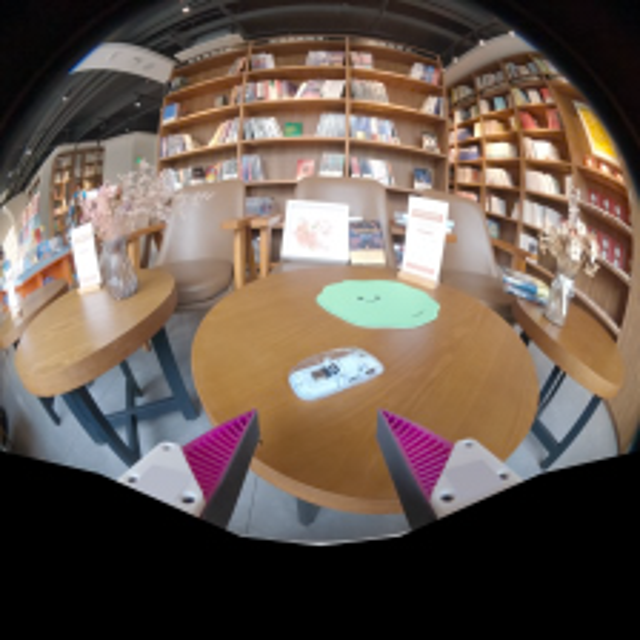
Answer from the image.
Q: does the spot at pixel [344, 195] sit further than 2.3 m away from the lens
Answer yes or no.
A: No.
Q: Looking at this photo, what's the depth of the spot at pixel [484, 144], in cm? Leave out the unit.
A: 203.9
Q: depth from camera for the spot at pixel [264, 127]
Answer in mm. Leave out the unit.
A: 1563
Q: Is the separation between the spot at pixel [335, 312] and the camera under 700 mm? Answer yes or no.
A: Yes.
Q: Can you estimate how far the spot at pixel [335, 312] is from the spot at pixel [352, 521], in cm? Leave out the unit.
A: 56.7
